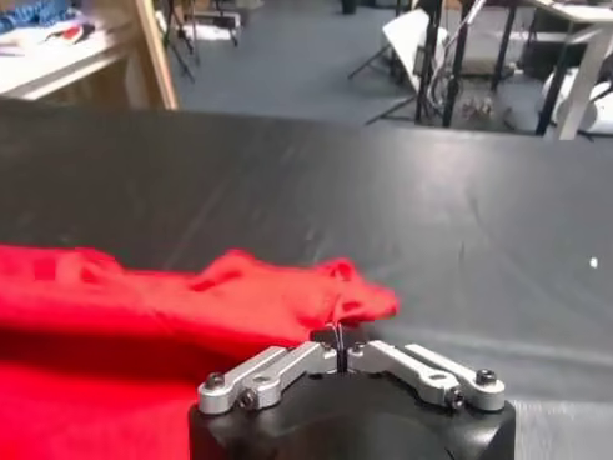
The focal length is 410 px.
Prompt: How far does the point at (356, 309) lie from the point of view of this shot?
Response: It's roughly 0.27 meters from the lens.

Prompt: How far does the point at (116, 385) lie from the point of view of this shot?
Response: It's roughly 0.25 meters from the lens.

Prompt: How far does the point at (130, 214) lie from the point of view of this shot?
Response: It's roughly 0.41 meters from the lens.

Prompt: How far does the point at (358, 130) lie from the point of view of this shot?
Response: It's roughly 0.55 meters from the lens.

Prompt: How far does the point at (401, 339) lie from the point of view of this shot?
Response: It's roughly 0.29 meters from the lens.

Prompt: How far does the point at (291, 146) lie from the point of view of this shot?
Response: It's roughly 0.52 meters from the lens.

